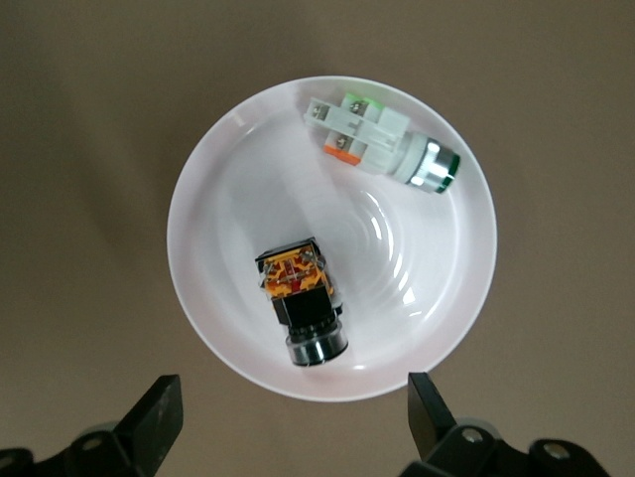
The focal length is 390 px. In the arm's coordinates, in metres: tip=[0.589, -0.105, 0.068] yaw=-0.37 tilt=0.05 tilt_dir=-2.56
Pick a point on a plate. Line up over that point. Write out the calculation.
Plate: pixel (409, 252)
Going straight down, the gripper lands at: (302, 334)
Error right in the image ≈ 0.063 m
Error up in the image ≈ 0.040 m
Image right, in the arm's axes = (cos(yaw), sin(yaw)) = (cos(-0.37), sin(-0.37)) = (0.932, -0.362)
Image up, in the arm's axes = (-sin(yaw), cos(yaw)) = (0.362, 0.932)
Move = error right · image right + error up · image up = 0.063 · (0.932, -0.362) + 0.040 · (0.362, 0.932) = (0.073, 0.014) m
Goal = tip + move = (0.589, -0.105) + (0.073, 0.014) = (0.662, -0.091) m
Distance to move = √(0.073² + 0.014²) = 0.074 m
Lined up before the move (within 0.02 m)? 0.074 ≥ 0.02, so no
